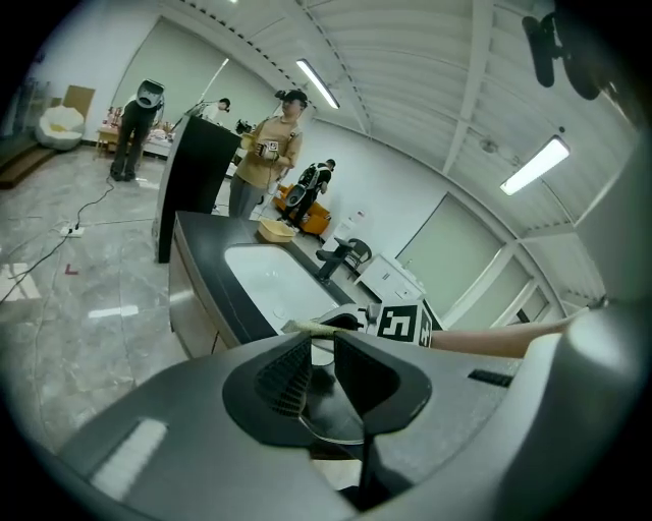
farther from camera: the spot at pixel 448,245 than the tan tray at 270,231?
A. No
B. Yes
B
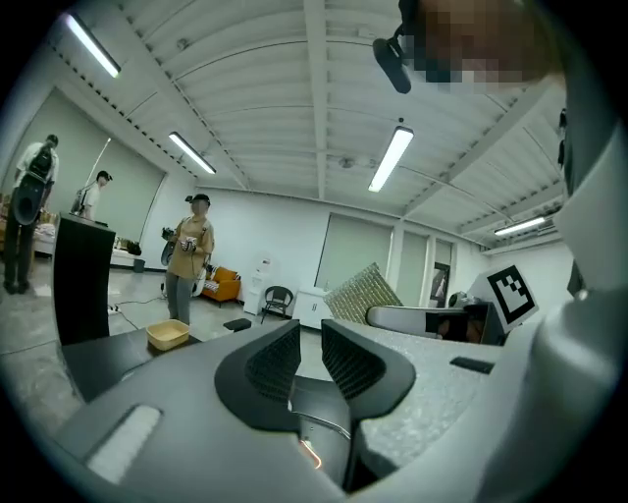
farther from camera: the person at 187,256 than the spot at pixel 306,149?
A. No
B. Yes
A
